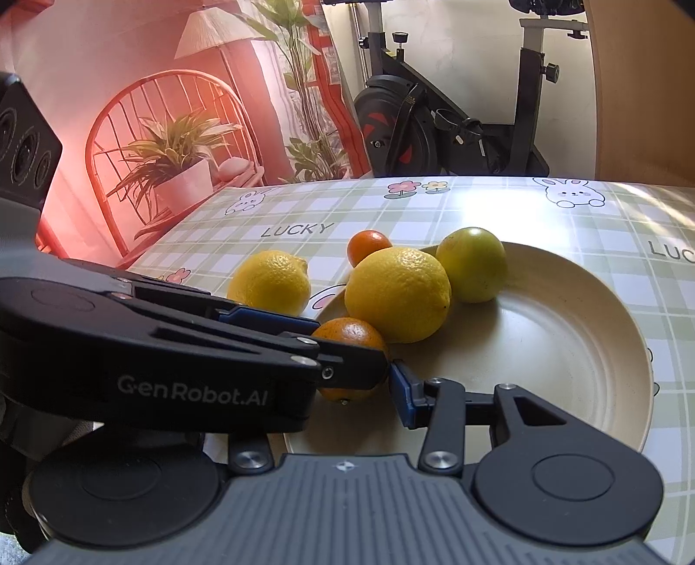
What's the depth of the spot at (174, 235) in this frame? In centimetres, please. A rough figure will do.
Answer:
roughly 48 cm
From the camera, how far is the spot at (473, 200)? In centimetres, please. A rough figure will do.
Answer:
roughly 30 cm
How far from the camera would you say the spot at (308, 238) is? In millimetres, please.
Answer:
roughly 328 mm
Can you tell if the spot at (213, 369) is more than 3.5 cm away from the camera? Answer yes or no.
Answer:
yes
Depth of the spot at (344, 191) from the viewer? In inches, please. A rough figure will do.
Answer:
roughly 16 in
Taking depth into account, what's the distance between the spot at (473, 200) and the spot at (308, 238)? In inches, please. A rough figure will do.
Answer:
roughly 7 in
